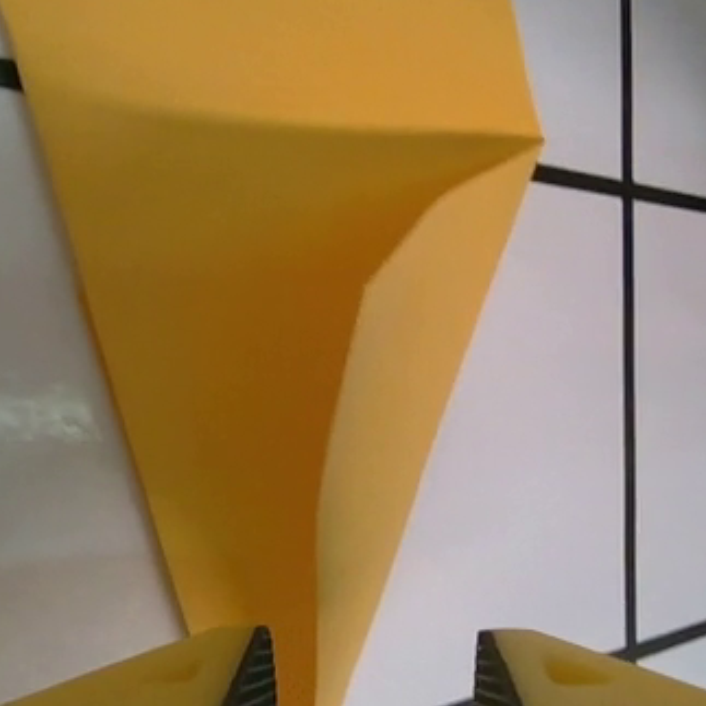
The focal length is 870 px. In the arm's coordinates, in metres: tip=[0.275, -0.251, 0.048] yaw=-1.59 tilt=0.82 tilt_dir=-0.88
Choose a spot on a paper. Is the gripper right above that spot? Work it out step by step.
Paper: pixel (259, 18)
Where the gripper would land: (202, 597)
Error right in the picture ≈ 0.008 m
Error up in the picture ≈ 0.086 m
Picture right, in the arm's axes = (cos(yaw), sin(yaw)) = (cos(-1.59), sin(-1.59)) = (-0.019, -1.000)
Picture up, in the arm's axes = (-sin(yaw), cos(yaw)) = (1.000, -0.019)
Move = error right * picture right + error up * picture up = 0.008 * (-0.019, -1.000) + 0.086 * (1.000, -0.019) = (0.086, -0.010) m
New position = tip + move = (0.275, -0.251) + (0.086, -0.010) = (0.361, -0.261) m
Distance to move = sqrt(0.086^2 + (-0.010)^2) = 0.087 m
Lined up (within 0.02 m)? 0.087 >= 0.02, so no
